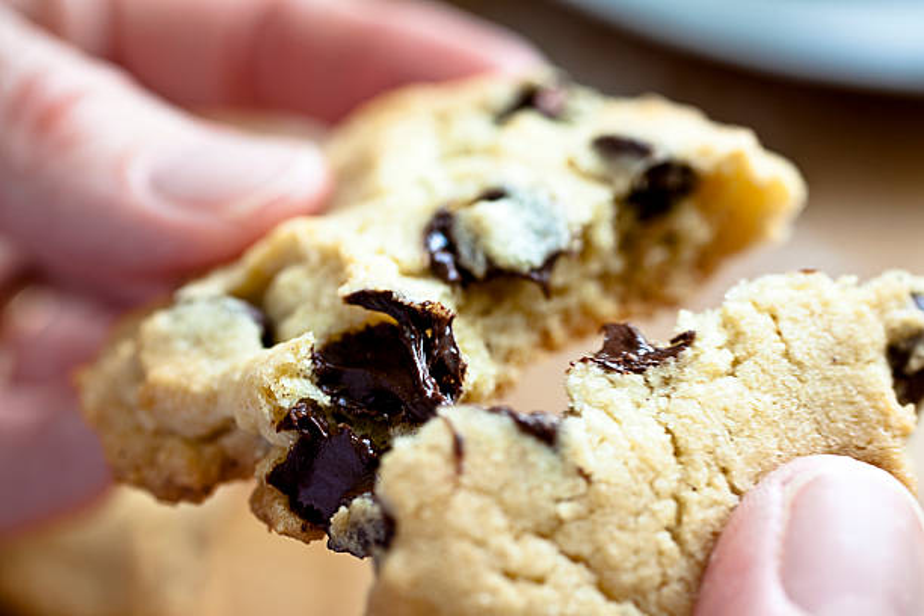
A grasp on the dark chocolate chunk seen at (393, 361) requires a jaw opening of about 1 centimeter.
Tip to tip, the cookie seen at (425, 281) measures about 6 centimeters.
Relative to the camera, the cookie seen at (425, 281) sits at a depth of 12 centimeters.
